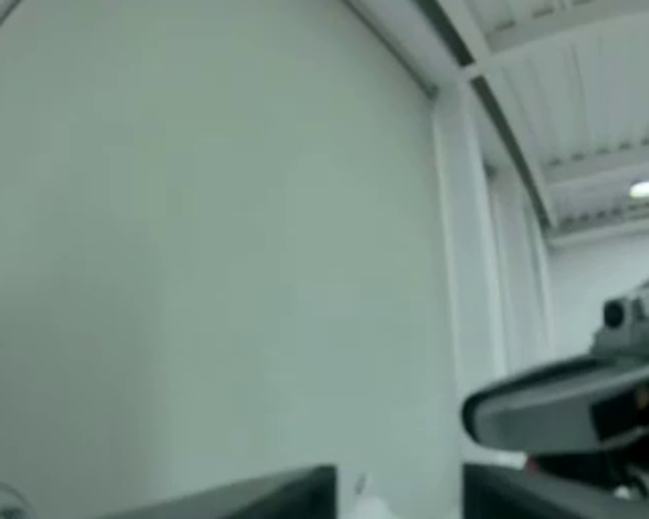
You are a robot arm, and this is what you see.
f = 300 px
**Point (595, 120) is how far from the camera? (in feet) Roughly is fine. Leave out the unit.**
6

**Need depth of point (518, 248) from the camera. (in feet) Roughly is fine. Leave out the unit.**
7

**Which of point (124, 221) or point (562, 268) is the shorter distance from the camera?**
point (124, 221)

